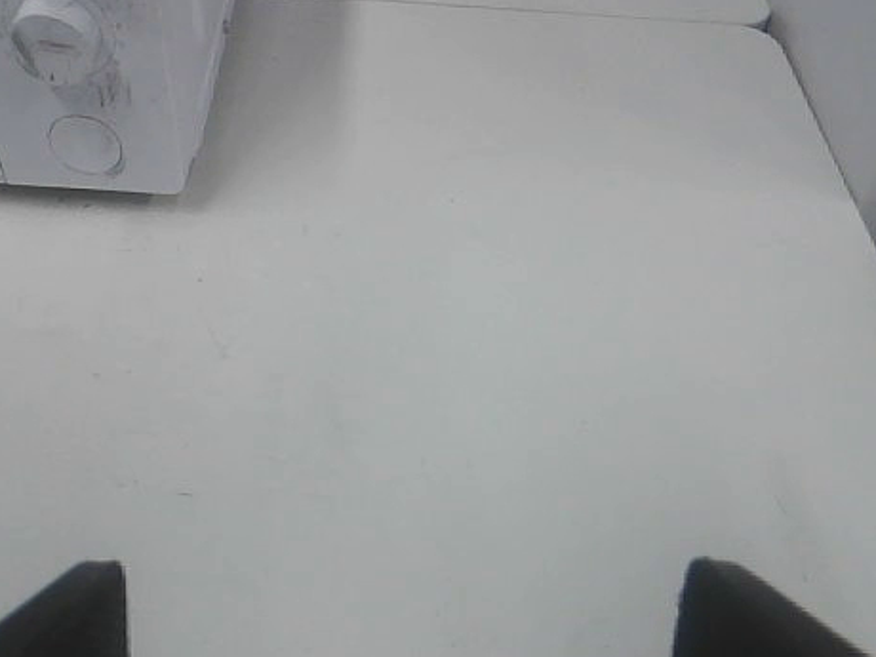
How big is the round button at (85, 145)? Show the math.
Actual size ≈ 3.5 cm
Edge pixels: (50, 145), (120, 145)
Size in the image = 120 − 50 = 70 px
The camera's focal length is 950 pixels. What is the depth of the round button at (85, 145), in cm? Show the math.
Depth = focal length × actual size ÷ size in the image = 950 × 3.5 ÷ 70 = 47.5 cm
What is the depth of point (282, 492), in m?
0.413
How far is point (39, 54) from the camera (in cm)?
42.5
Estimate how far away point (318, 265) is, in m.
0.504
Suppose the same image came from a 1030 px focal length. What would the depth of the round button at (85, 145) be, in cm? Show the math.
Depth = focal length × actual size ÷ size in the image = 1030 × 3.5 ÷ 70 = 51.5 cm
